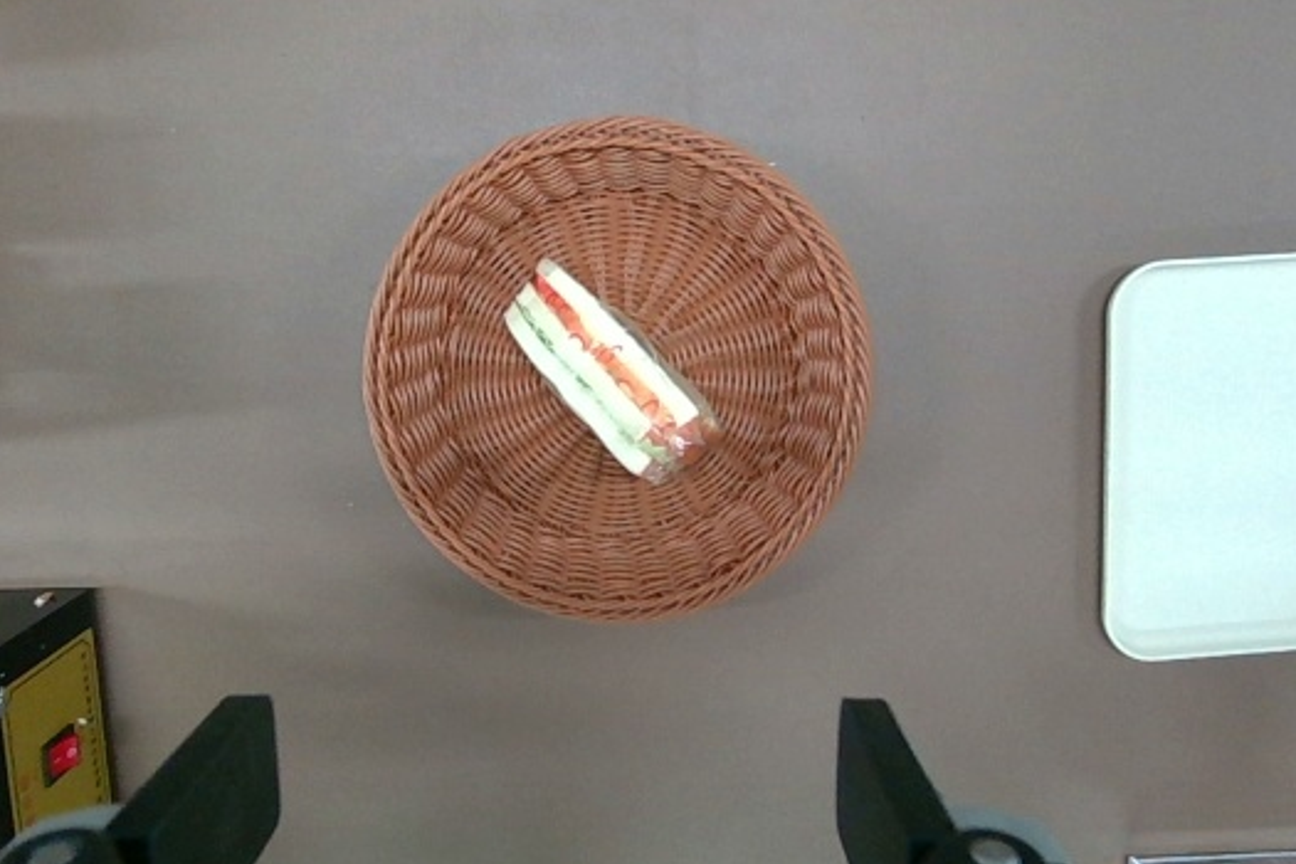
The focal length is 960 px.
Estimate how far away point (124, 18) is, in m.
0.57
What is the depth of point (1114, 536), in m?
0.63
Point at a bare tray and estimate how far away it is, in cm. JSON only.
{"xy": [1272, 457], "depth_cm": 62.4}
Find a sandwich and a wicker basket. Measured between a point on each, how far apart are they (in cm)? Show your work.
Sandwich: pixel (610, 376), depth ≈ 51.1 cm
Wicker basket: pixel (460, 517), depth ≈ 58.1 cm
Offset across the image ≈ 12.5 cm
Depth offset = 58.1 − 51.1 = 7.0 cm
Distance = √(offset across the image² + depth offset²) = √(12.5² + 7.0²) = 14.3 cm
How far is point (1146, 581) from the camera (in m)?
0.64
